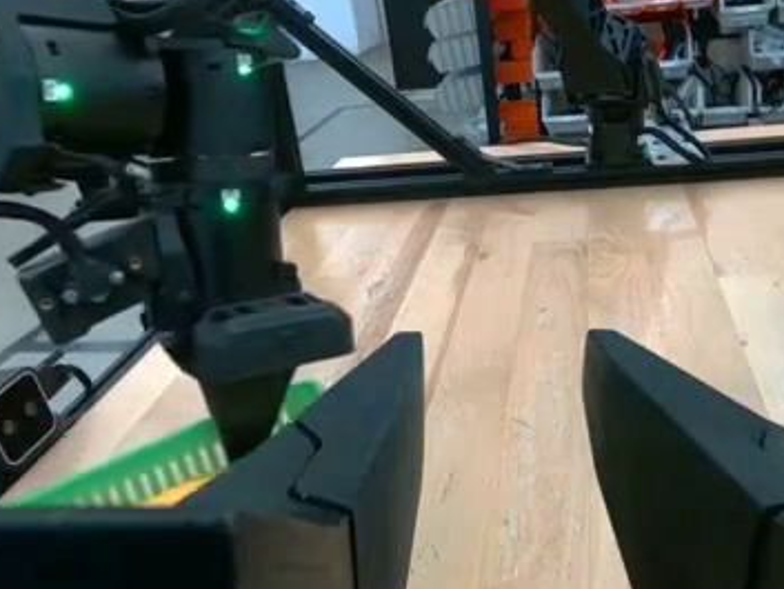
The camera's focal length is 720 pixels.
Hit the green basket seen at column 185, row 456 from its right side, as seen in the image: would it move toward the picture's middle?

no

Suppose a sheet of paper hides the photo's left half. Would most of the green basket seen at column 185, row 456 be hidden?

yes

